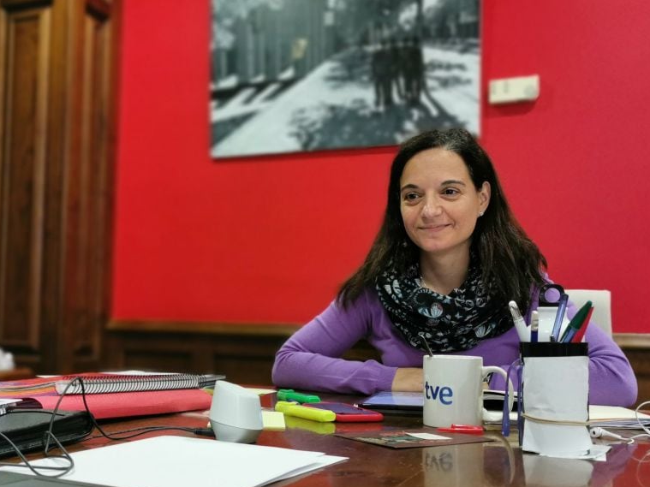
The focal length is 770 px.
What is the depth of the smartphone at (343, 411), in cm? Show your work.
Edge pixels: (303, 404), (383, 415)
Physical span across the view ≈ 12.3 cm
Apparent span = sqrt((383 - 303)^2 + (415 - 404)^2) = 81 px
Depth = focal length * physical span / apparent span = 770 * 12.3 / 81 = 116.9 cm
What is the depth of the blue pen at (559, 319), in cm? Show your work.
Edge pixels: (566, 293), (554, 342)
Physical span across the view ≈ 6.1 cm
Apparent span = sqrt((566 - 554)^2 + (342 - 293)^2) = 50 px
Depth = focal length * physical span / apparent span = 770 * 6.1 / 50 = 93.9 cm
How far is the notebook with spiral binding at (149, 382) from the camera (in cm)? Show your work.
Edge pixels: (54, 386), (223, 378)
Physical span across the view ≈ 26.4 cm
Apparent span = sqrt((223 - 54)^2 + (386 - 378)^2) = 169 px
Depth = focal length * physical span / apparent span = 770 * 26.4 / 169 = 120.3 cm
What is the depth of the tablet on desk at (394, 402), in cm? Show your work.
Edge pixels: (358, 403), (423, 407)
Physical span across the view ≈ 10.7 cm
Apparent span = sqrt((423 - 358)^2 + (407 - 403)^2) = 65 px
Depth = focal length * physical span / apparent span = 770 * 10.7 / 65 = 126.8 cm
